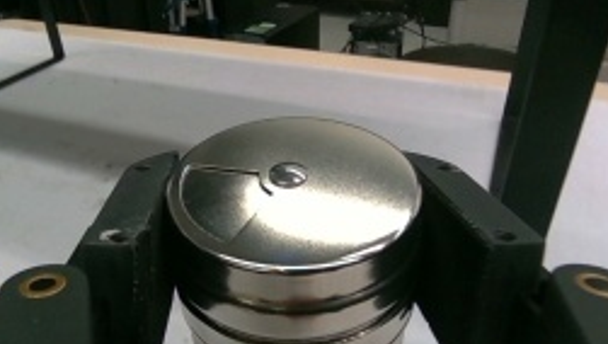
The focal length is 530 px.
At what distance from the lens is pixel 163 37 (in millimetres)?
543

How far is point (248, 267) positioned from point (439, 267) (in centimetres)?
3.3

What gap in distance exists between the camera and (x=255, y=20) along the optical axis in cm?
176.7

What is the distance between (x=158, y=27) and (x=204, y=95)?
1921 millimetres

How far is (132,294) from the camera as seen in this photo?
68 millimetres

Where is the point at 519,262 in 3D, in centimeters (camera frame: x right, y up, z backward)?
(2.8, -1.2, -7.4)

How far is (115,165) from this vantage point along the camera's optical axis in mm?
317

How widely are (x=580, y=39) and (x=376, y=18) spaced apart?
65.76 inches

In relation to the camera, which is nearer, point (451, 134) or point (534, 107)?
point (534, 107)

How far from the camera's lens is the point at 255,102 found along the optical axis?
1.307 feet

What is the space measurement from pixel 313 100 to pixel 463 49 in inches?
34.94

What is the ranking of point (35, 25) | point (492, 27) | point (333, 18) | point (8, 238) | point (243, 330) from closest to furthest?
1. point (243, 330)
2. point (8, 238)
3. point (35, 25)
4. point (492, 27)
5. point (333, 18)

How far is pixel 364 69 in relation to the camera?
1.513 ft

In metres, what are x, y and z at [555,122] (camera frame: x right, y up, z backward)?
(0.067, 0.013, -0.149)

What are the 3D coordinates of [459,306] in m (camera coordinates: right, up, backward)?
(0.022, -0.020, -0.080)

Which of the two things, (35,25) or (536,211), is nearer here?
(536,211)

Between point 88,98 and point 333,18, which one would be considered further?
point 333,18

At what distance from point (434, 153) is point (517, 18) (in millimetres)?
1499

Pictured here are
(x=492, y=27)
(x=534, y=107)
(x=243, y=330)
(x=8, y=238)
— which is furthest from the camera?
(x=492, y=27)

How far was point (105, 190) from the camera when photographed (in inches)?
11.55

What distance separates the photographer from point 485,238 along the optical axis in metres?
0.074

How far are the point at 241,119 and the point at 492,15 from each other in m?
1.494

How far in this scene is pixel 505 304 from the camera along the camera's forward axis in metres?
0.076
